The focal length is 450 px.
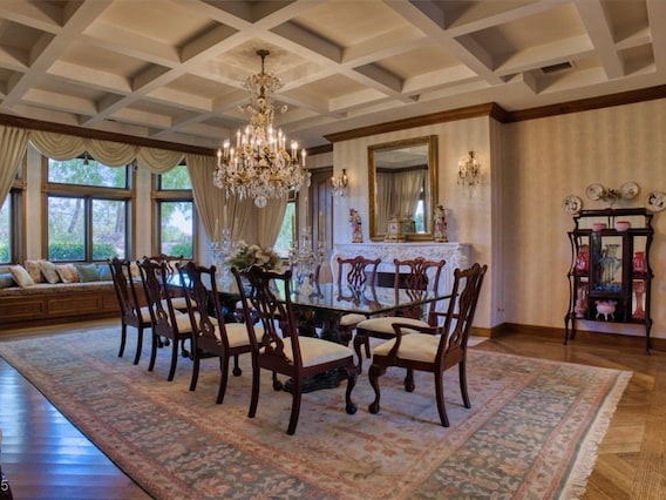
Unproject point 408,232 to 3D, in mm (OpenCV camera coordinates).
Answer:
(1014, -229, 6148)

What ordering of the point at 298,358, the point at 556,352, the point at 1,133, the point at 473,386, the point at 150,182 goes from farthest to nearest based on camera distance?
the point at 150,182, the point at 1,133, the point at 556,352, the point at 473,386, the point at 298,358

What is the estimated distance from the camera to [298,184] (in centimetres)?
489

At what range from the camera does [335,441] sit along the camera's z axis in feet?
8.56

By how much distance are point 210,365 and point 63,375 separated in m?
1.23

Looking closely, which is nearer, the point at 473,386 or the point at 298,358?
the point at 298,358

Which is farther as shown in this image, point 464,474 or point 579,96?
point 579,96

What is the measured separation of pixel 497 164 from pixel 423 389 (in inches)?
131

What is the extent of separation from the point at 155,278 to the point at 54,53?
2.15 m

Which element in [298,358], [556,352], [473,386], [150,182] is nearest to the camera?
[298,358]

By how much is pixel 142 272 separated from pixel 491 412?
9.98 feet

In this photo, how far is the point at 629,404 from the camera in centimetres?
327

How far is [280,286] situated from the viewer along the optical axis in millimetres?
4208

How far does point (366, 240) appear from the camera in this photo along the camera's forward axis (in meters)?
6.59

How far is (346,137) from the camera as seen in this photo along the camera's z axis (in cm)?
684

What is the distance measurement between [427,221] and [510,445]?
146 inches

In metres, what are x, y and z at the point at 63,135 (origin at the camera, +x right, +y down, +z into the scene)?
(-3.77, -1.60, 6.23)

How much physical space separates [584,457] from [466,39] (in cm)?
321

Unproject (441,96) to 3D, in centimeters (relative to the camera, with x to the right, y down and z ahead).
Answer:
(124, -175, 524)

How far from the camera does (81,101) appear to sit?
221 inches

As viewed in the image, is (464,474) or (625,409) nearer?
(464,474)

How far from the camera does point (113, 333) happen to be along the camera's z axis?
5577 mm

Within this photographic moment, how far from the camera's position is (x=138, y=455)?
2384 millimetres
